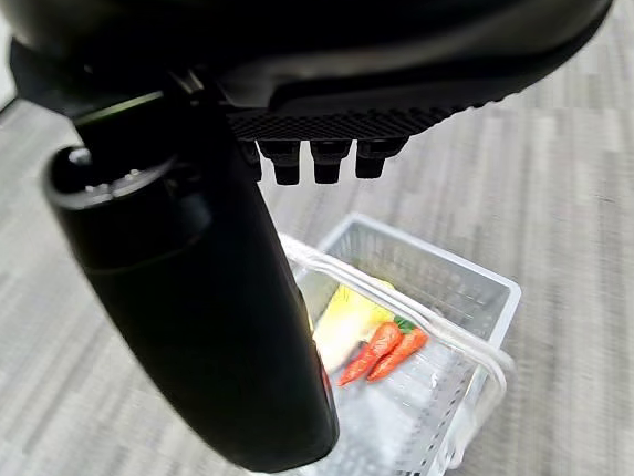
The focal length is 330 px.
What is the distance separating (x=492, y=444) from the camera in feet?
1.827

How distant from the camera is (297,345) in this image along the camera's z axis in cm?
7.6

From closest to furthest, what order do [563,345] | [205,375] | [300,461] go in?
[205,375] < [300,461] < [563,345]

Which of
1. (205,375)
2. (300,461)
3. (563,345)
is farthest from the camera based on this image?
(563,345)

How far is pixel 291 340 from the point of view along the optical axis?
0.244 feet

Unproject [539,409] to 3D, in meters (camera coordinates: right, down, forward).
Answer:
(0.379, 0.292, 0.580)

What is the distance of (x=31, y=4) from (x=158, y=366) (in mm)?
58

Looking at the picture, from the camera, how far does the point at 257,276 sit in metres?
0.065

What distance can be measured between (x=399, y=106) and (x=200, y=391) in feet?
0.223

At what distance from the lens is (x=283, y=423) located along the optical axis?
78 millimetres

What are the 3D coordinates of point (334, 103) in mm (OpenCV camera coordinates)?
(3, -24, 60)

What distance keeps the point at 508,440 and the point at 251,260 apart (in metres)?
0.680

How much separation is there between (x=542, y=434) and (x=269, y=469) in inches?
26.13

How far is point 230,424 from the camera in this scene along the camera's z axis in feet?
0.238

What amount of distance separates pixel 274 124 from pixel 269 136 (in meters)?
0.011

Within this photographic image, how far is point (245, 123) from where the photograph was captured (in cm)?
6.9

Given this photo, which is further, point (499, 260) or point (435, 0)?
point (499, 260)

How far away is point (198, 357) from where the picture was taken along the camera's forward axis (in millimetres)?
62

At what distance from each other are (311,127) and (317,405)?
68 millimetres

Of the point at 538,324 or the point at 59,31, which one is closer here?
the point at 59,31

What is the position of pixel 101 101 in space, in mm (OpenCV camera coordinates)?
(-34, -21, 51)

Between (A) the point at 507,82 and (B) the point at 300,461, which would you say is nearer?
(A) the point at 507,82

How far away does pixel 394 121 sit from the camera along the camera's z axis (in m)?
0.073
